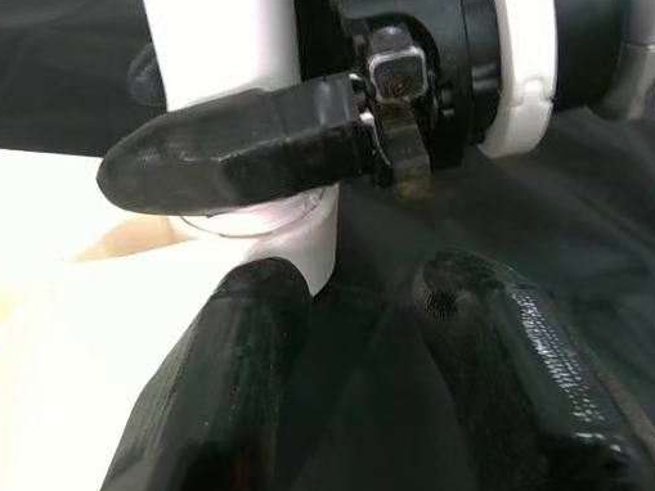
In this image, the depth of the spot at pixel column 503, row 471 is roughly 0.064 m.
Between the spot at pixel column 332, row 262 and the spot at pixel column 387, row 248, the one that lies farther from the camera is the spot at pixel column 387, row 248.
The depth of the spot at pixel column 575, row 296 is 0.189 m.
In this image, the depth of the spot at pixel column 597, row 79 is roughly 0.118 m.
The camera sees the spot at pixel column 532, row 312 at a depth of 0.068 m.
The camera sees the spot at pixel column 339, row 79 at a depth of 0.105 m.
